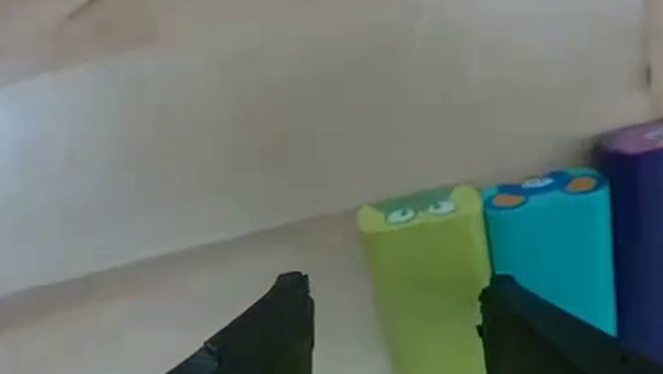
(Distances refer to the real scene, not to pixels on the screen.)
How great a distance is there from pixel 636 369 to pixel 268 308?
0.05 m

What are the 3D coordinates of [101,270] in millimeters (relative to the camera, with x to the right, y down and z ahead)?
(-52, 19, 129)

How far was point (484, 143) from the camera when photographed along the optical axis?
117mm

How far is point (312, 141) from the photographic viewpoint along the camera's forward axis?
118mm

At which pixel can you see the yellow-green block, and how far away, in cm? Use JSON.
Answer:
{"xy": [434, 336], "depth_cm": 11.6}

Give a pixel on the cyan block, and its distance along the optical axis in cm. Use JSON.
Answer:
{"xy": [552, 246], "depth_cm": 11.0}

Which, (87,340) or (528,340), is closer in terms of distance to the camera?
(528,340)

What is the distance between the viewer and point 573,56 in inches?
4.37

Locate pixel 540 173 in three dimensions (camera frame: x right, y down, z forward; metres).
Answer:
(0.045, -0.003, 0.119)

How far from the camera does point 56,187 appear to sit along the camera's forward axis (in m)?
0.12

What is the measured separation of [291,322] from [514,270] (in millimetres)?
52

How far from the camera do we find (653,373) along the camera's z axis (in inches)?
2.57

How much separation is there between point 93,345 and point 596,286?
0.12m

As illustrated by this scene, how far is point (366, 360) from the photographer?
0.449 ft

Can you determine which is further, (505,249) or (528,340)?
(505,249)

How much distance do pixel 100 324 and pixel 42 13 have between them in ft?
0.23

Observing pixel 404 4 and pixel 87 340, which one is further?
pixel 87 340

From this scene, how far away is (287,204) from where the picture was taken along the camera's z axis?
0.402ft

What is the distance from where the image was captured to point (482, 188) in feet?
0.39
